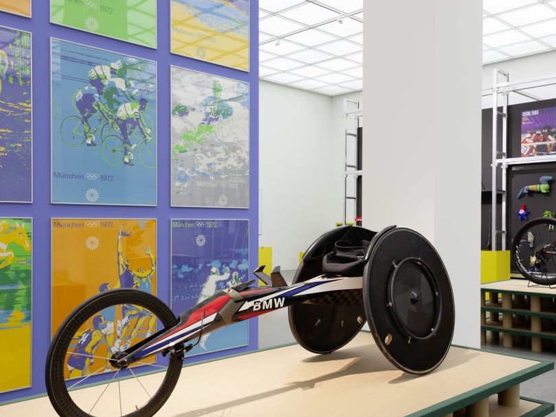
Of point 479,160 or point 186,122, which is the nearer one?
point 479,160

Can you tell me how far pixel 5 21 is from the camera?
299 cm

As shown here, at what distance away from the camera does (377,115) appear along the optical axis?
9.06 feet

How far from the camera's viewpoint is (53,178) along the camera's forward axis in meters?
3.09

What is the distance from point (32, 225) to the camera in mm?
3031

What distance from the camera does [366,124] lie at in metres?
2.81

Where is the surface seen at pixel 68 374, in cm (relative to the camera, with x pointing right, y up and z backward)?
(-120, -96, -312)

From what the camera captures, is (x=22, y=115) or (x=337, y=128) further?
(x=337, y=128)

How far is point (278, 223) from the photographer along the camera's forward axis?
11153 millimetres

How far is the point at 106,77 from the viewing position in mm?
3298

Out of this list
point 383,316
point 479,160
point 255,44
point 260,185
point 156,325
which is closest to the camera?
point 383,316

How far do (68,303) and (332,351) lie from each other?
70.6 inches

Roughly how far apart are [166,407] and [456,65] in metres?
2.10

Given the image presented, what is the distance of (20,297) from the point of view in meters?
2.98

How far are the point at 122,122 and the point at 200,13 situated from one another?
99cm

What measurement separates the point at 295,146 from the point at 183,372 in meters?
9.95

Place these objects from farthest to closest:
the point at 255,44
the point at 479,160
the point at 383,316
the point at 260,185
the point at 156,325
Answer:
the point at 260,185 > the point at 255,44 > the point at 156,325 > the point at 479,160 > the point at 383,316

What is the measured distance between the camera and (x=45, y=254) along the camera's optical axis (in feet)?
10.1

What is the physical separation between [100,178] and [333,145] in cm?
944

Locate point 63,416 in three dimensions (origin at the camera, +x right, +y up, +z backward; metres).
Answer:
(-0.48, -0.47, -1.22)

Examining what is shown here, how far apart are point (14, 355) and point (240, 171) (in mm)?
1858

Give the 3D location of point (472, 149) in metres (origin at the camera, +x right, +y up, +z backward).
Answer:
(1.02, 0.31, -2.69)

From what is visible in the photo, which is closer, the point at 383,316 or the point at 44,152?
the point at 383,316
